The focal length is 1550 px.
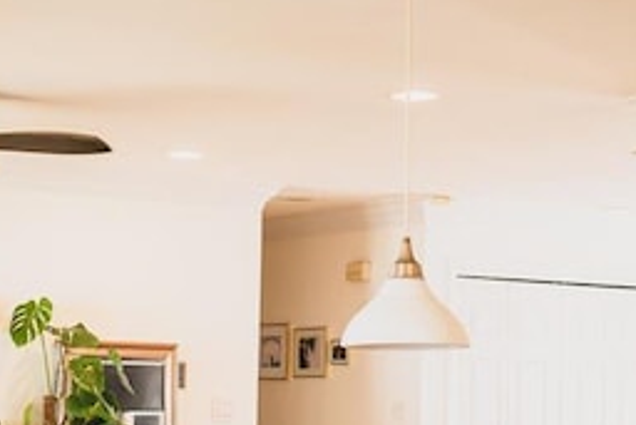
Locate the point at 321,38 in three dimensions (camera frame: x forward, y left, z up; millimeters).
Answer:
(4470, -9, 498)

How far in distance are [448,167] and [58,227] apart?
6.64 feet

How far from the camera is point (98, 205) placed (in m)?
7.84

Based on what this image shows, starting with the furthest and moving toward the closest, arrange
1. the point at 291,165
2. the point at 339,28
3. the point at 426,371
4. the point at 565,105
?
the point at 426,371
the point at 291,165
the point at 565,105
the point at 339,28

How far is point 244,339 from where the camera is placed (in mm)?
8163

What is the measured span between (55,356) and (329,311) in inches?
82.4

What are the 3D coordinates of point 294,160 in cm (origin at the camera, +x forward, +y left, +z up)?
(692, 11, 23)

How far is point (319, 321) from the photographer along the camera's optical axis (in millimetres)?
9252

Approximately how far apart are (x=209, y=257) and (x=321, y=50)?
360cm

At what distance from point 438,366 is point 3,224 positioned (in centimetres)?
252

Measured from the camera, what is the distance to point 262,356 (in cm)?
980

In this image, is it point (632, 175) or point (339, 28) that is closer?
point (339, 28)

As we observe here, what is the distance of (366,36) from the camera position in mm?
4431

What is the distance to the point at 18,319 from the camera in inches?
288

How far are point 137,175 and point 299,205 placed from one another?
1.66 meters

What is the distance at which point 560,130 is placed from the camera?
6029 millimetres

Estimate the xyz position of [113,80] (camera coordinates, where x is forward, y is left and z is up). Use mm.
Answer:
(5141, 683, 440)

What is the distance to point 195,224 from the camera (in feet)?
26.5

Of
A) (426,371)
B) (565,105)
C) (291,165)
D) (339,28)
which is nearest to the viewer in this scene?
(339,28)

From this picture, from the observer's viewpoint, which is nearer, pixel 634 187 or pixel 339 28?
pixel 339 28

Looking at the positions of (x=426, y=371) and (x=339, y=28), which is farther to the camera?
(x=426, y=371)

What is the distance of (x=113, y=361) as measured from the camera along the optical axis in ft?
24.6

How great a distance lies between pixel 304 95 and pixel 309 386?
13.7 ft
